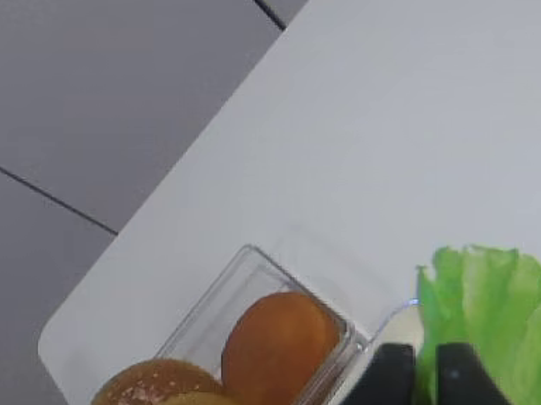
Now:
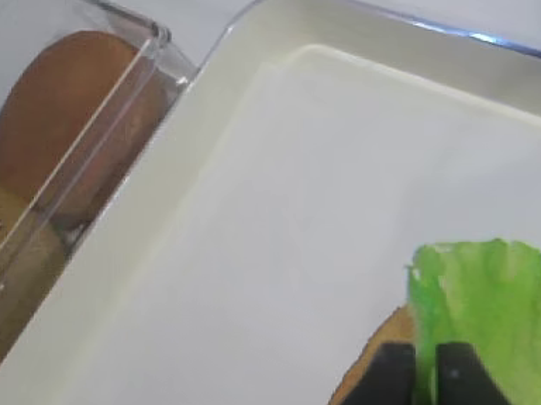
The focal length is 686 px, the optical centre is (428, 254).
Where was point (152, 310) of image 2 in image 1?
out of view
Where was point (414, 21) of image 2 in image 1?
hidden
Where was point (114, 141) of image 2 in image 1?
[313, 390]
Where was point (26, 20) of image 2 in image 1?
[249, 275]
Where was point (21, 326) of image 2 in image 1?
out of view
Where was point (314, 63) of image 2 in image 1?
hidden
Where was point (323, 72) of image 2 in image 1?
hidden
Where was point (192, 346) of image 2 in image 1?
out of view
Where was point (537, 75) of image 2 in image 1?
out of view
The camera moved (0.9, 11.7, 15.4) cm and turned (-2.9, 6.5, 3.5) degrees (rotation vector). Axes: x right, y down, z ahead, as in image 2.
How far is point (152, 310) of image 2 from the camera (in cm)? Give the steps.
In image 1: out of view, so can't triangulate
Estimated depth ~ 28.1 cm
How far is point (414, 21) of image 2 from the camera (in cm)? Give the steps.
In image 1: hidden, so can't triangulate
Estimated depth ~ 25.3 cm
